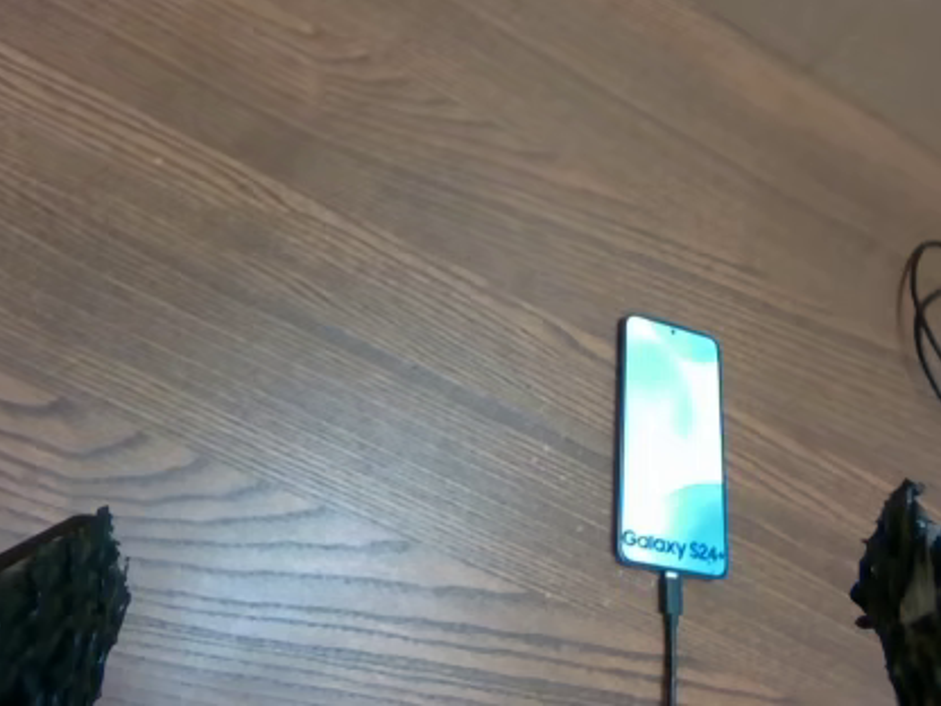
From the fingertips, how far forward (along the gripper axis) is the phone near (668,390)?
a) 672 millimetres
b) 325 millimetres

b)

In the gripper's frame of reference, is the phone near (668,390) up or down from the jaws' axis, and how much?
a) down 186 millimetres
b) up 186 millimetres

a)

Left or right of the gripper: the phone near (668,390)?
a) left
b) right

b)

